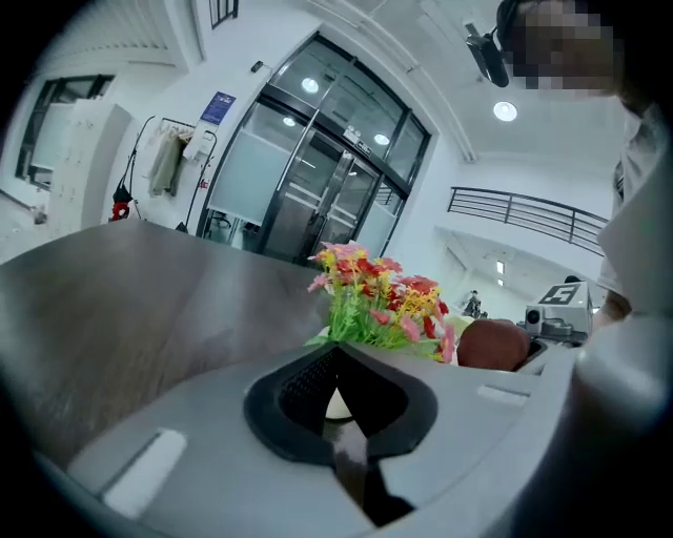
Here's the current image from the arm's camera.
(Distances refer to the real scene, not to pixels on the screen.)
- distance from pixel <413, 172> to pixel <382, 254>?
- Looks like 2.21 metres.
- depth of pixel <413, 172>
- I'd estimate 3.36 metres.
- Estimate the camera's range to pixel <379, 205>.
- Approximately 3.21 metres.
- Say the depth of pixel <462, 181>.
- Roughly 3.51 metres.
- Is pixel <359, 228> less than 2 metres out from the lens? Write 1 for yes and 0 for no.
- 0
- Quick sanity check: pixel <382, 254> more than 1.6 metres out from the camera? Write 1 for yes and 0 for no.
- 1
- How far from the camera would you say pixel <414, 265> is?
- 3.90 metres, roughly.
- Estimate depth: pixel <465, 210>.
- I'd estimate 3.36 metres.
